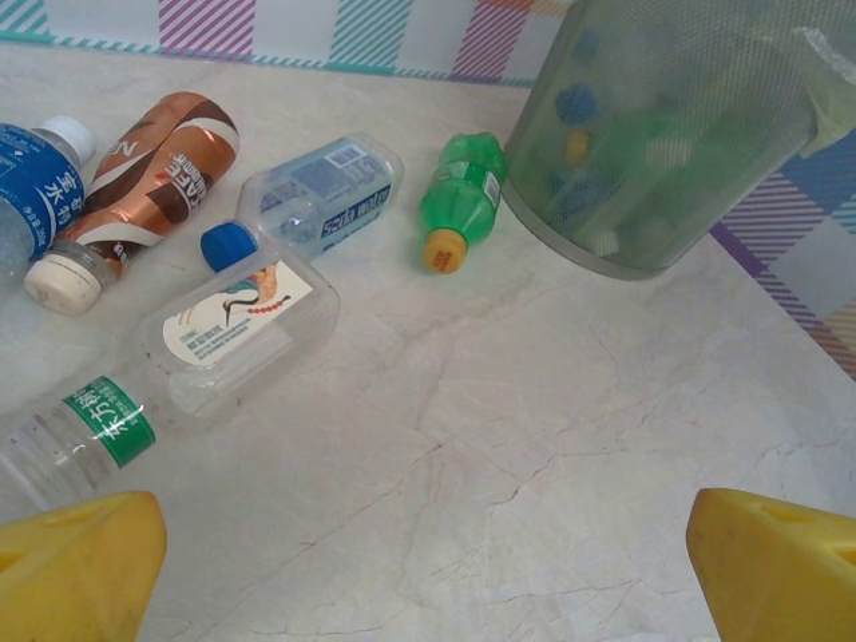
Prompt: Is the brown-labelled bottle at (153, 179) closer to the image's right edge than to its left edge?
(1) no
(2) yes
Response: (1) no

Prompt: Suppose a toss meant for the green bottle at (459, 206) hit the white cap at (58, 281) instead. Did it go wide to the left or right of the target, as seen by the camera?
(1) right
(2) left
Response: (2) left

Prompt: To blur out the white cap at (58, 281) for privacy, which half of the image should I blur, right or left?
(1) right
(2) left
Response: (2) left

Prompt: If the blue-labelled bottle at (308, 203) is going to bump into the brown-labelled bottle at (153, 179) by moving sideways, it has to move which way in the picture, left or right?
(1) right
(2) left
Response: (2) left

Prompt: Would a block dropped immediately to the image-right of the blue-labelled bottle at (308, 203) crowd the space between the blue-labelled bottle at (308, 203) and the yellow cap at (444, 253)?
(1) no
(2) yes
Response: (2) yes

